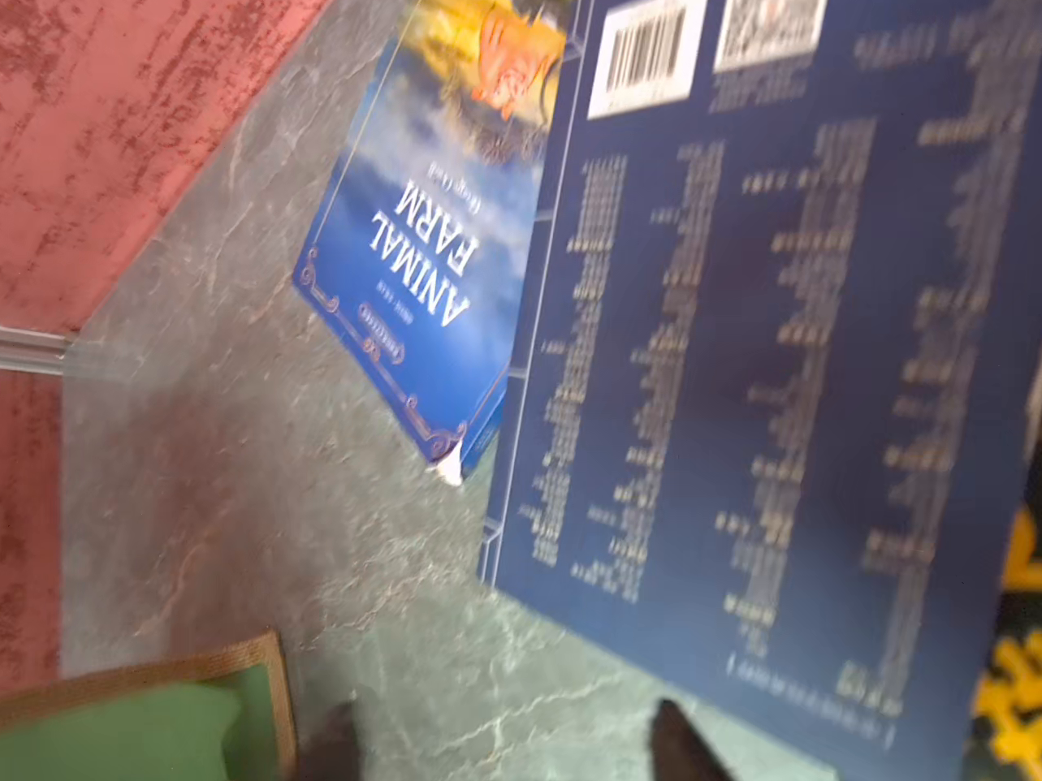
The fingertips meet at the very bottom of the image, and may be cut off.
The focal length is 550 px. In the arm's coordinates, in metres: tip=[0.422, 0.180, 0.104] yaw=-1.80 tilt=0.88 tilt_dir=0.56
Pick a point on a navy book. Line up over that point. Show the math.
Navy book: at (829, 122)
Going straight down, the gripper lands at: (663, 659)
Gap right in the image ≈ 0.046 m
Gap up in the image ≈ 0.121 m
Image right, in the arm's axes = (cos(yaw), sin(yaw)) = (cos(-1.80), sin(-1.80)) = (-0.227, -0.974)
Image up, in the arm's axes = (-sin(yaw), cos(yaw)) = (0.974, -0.227)
Move = gap right × image right + gap up × image up = 0.046 × (-0.227, -0.974) + 0.121 × (0.974, -0.227) = (0.107, -0.072) m
Goal = tip + move = (0.422, 0.180) + (0.107, -0.072) = (0.529, 0.108) m
Length of the move = √(0.107² + (-0.072)²) = 0.129 m
Lined up already (within 0.02 m)? 0.129 ≥ 0.02, so no
